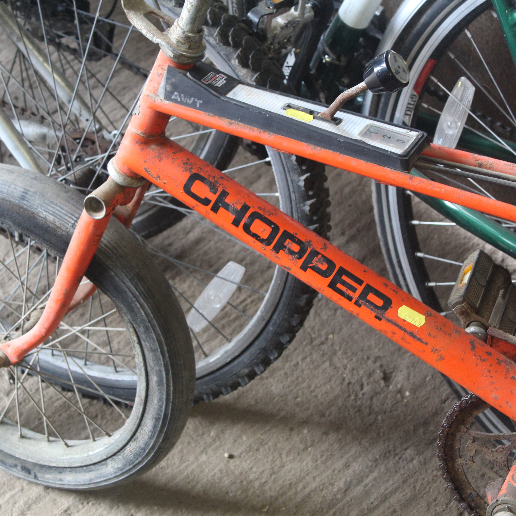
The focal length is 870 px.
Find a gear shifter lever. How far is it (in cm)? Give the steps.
Location: (375, 80)
Endpoints: (319, 116), (404, 61)
Size in the image = √((404 - 319)² + (116 - 61)²) = 101 px
True size ≈ 10.5 cm
Distance from the camera = focal length · true size / size in the image = 870 · 10.5 / 101 = 90.4 cm
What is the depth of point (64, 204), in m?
1.124
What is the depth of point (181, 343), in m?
1.168
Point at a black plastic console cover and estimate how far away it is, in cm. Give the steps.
Location: (293, 116)
Endpoints: (163, 81), (418, 153)
Size in the image = √((418 - 163)² + (153 - 81)²) = 265 px
True size ≈ 29.4 cm
Distance from the camera = focal length · true size / size in the image = 870 · 29.4 / 265 = 96.5 cm
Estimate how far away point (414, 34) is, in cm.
126.1
